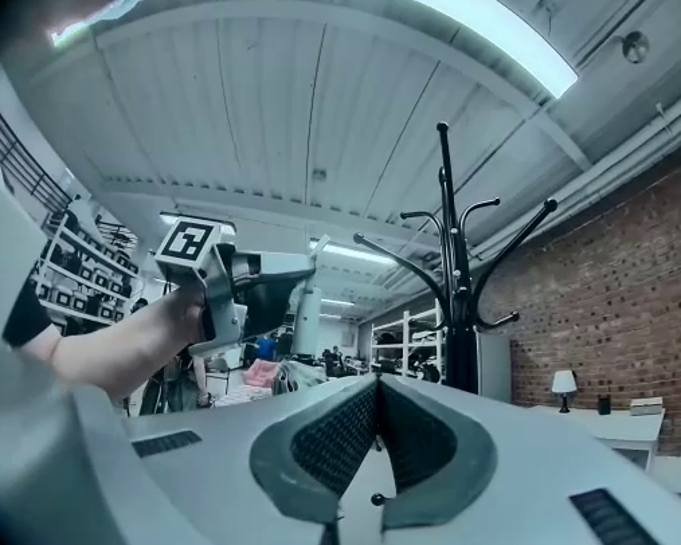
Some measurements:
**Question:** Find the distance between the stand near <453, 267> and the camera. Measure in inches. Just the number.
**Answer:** 13.4

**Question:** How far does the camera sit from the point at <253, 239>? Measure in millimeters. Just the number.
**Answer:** 3507

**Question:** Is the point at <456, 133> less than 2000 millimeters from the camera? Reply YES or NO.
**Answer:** YES

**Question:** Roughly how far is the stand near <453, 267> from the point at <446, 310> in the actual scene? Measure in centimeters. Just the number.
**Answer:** 8.3

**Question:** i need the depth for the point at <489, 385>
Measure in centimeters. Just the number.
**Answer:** 152.0

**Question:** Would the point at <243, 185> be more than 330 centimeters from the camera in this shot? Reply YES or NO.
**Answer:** NO

